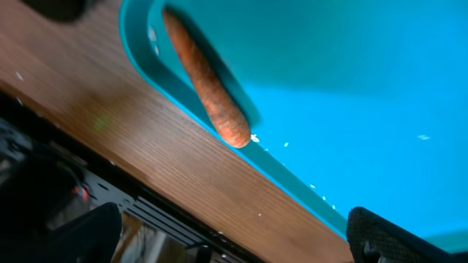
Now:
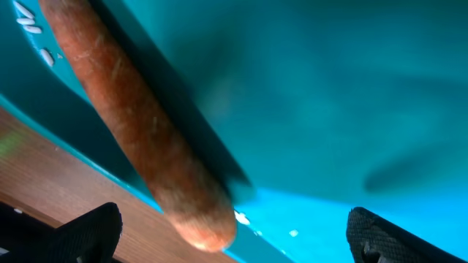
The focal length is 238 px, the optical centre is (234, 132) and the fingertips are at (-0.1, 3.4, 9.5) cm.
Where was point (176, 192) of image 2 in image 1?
[219, 106]
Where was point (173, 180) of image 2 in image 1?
[217, 99]
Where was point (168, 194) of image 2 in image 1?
[215, 107]
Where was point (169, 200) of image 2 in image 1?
[216, 111]
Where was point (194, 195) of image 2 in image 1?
[227, 108]
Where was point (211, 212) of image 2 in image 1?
[236, 120]
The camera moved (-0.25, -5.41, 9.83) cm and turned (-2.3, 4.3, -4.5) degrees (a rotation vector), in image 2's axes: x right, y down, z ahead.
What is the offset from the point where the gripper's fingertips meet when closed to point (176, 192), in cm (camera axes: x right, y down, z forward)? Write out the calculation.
Same point in image 1: (219, 106)
Lens distortion: small
Without the rotation = (219, 106) rotated by (2.3, -4.3, 4.5) degrees = (203, 94)
Parallax in y = 94 - 192 = -98 px
Pixels from centre = 94 - 132 = -38 px
Depth = (focal length * move down - pixels from centre * move ahead) / parallax = (238 * (-5.41) - (-38) * 9.83) / (-98) = (-1287.58 - (-373.54)) / (-98) = -914.04 / (-98) = 9.3 cm
Right of the camera = (x - centre x) * depth / focal length = (176 - 234) * 9.3 / 238 = -2.3 cm
Down from the camera = (y - centre y) * depth / focal length = (192 - 132) * 9.3 / 238 = 2.3 cm
From the fingertips = (right, down, depth) - fingertips = (-2.3, 2.3, 9.3) - (-0.1, 3.4, 9.5) = (-2.2, -1.1, -0.2) cm
Would the fingertips close on that exact spot? maybe
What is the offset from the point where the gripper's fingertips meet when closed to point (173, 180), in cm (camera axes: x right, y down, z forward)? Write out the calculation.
Same point in image 1: (217, 99)
Lens distortion: small
Without the rotation = (217, 99) rotated by (2.3, -4.3, 4.5) degrees = (202, 87)
Parallax in y = 87 - 180 = -93 px
Pixels from centre = 87 - 132 = -45 px
Depth = (focal length * move down - pixels from centre * move ahead) / parallax = (238 * (-5.41) - (-45) * 9.83) / (-93) = (-1287.58 - (-442.35)) / (-93) = -845.23 / (-93) = 9.1 cm
Right of the camera = (x - centre x) * depth / focal length = (173 - 234) * 9.1 / 238 = -2.3 cm
Down from the camera = (y - centre y) * depth / focal length = (180 - 132) * 9.1 / 238 = 1.8 cm
From the fingertips = (right, down, depth) - fingertips = (-2.3, 1.8, 9.1) - (-0.1, 3.4, 9.5) = (-2.2, -1.6, -0.4) cm
Would the fingertips close on that exact spot? maybe
